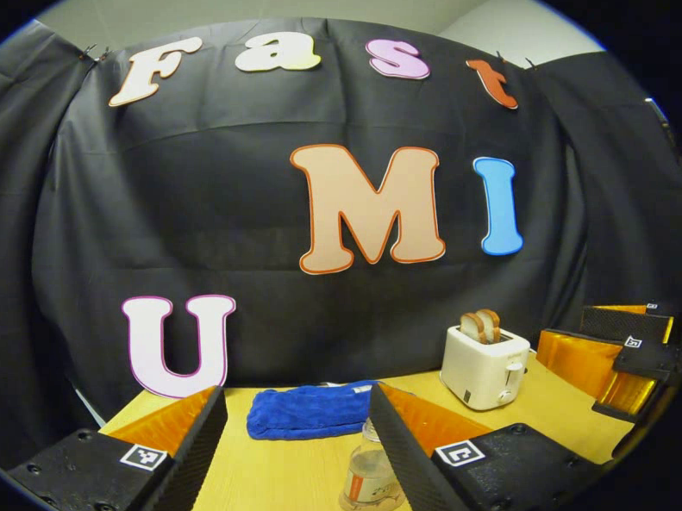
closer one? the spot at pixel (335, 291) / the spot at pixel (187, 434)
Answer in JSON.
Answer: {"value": "spot at pixel (187, 434)"}
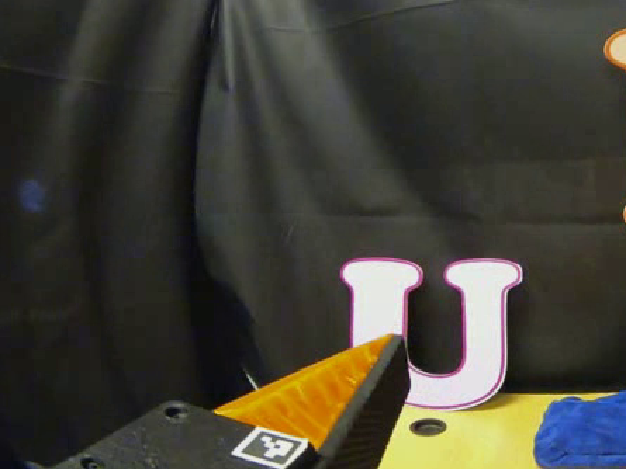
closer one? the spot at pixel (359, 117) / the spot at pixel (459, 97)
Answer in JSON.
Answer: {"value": "spot at pixel (459, 97)"}
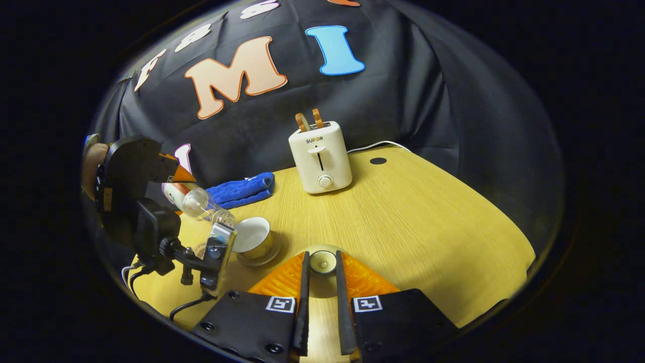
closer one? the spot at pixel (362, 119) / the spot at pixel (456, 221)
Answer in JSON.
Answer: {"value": "spot at pixel (456, 221)"}
